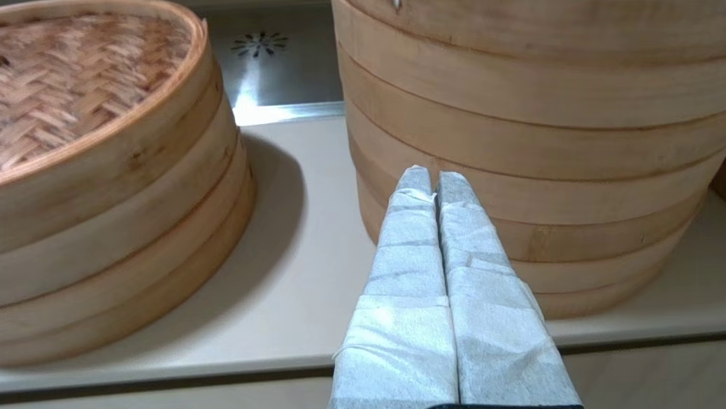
<question>Let me know whether point (378, 12) is farther from the camera than 100 mm.</question>
<answer>yes</answer>
<question>Which one's nearer, point (706, 75) or point (429, 249)?</question>
<answer>point (429, 249)</answer>
<question>Need depth of point (385, 314) from the camera. A rough figure will do.</question>
<answer>about 83 mm</answer>
<question>Compare the depth of point (623, 182) and point (271, 385). Which is farther?</question>
<answer>point (271, 385)</answer>
<question>How far do you reckon point (706, 75) is from point (124, 66)? A rough figure will do.</question>
<answer>about 338 mm</answer>
<question>Determine the distance from point (429, 249) to point (623, 182). A rough figure will do.</question>
<answer>about 167 mm</answer>
<question>What's the range from the camera to point (124, 66)? A rough figure will do.</question>
<answer>about 318 mm</answer>
